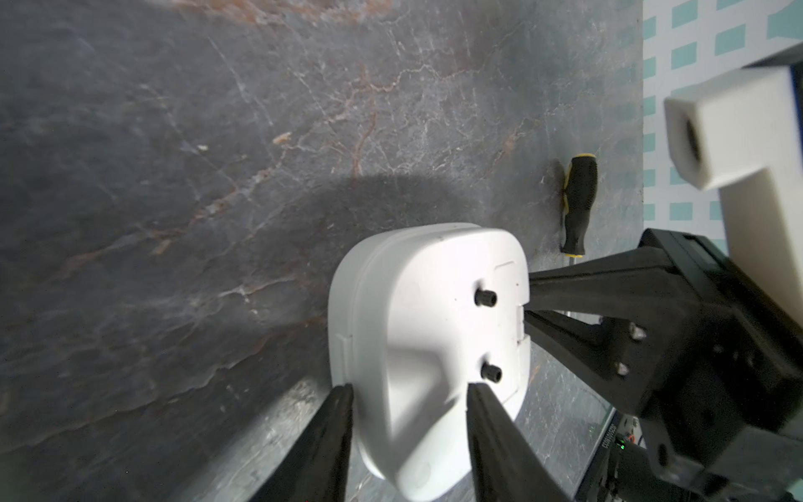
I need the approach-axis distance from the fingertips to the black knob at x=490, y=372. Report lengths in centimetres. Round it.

2 centimetres

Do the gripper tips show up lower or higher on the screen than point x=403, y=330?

lower

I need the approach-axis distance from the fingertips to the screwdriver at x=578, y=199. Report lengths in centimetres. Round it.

16 centimetres

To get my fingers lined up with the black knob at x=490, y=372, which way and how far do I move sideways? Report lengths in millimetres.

right: 35 millimetres

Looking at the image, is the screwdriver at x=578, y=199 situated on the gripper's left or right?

right

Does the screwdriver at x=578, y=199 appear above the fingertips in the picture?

yes

